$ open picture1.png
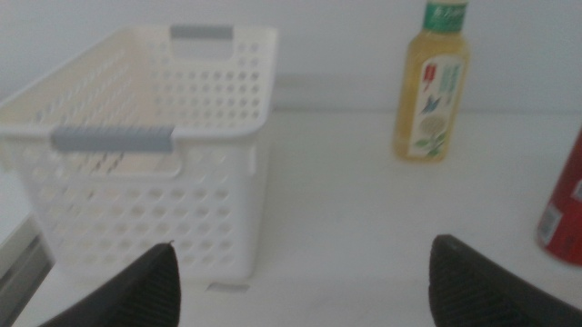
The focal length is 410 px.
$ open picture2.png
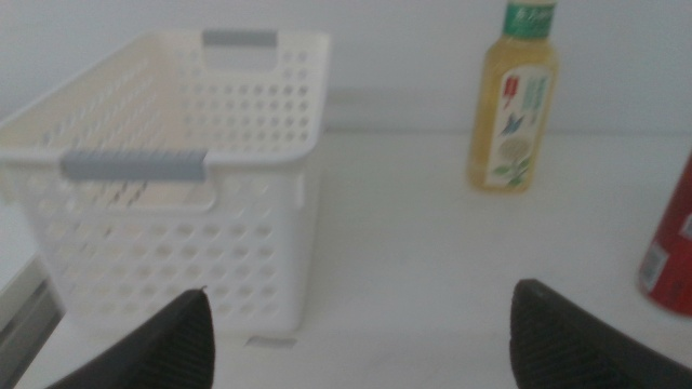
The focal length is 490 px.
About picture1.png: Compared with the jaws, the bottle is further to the right in the image.
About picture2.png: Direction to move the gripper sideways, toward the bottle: right.
